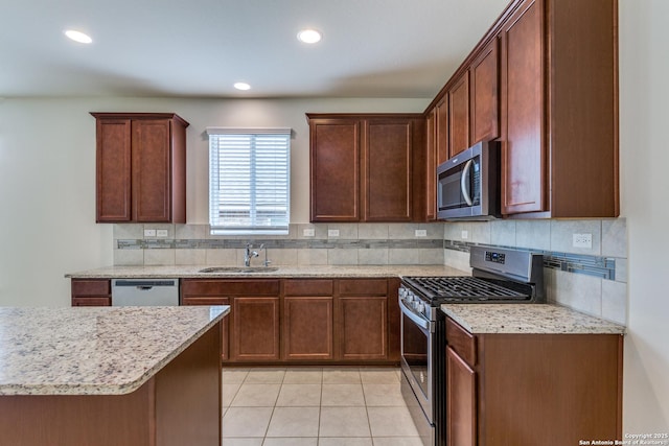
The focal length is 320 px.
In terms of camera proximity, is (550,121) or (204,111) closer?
(550,121)

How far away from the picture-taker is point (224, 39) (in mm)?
2383

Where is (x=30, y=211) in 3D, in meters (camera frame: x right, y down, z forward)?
(-3.25, -0.12, 3.45)

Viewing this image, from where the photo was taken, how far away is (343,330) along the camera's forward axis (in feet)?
9.52

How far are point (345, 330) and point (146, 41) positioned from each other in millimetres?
2817

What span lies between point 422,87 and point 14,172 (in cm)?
439

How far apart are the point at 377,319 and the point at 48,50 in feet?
11.4

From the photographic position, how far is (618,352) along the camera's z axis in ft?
4.47

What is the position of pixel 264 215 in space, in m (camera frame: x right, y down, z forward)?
(-0.76, -0.08, 3.51)

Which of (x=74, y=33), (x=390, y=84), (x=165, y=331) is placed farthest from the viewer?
(x=390, y=84)

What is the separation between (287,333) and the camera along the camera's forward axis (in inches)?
114

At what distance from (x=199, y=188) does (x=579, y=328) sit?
341 centimetres

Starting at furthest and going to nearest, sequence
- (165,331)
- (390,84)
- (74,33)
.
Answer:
1. (390,84)
2. (74,33)
3. (165,331)

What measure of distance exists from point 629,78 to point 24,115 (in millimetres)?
5040

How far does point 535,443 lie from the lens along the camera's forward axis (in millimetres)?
1345

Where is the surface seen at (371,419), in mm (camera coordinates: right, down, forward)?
(256, 1357, 2221)

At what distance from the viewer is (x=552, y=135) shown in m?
1.40

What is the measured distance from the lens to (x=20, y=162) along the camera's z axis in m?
3.44

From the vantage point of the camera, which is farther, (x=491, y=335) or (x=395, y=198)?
(x=395, y=198)

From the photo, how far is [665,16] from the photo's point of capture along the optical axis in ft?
3.99

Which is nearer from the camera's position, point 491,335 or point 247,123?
point 491,335

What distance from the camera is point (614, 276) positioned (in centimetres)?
143

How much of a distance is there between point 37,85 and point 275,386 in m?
3.67
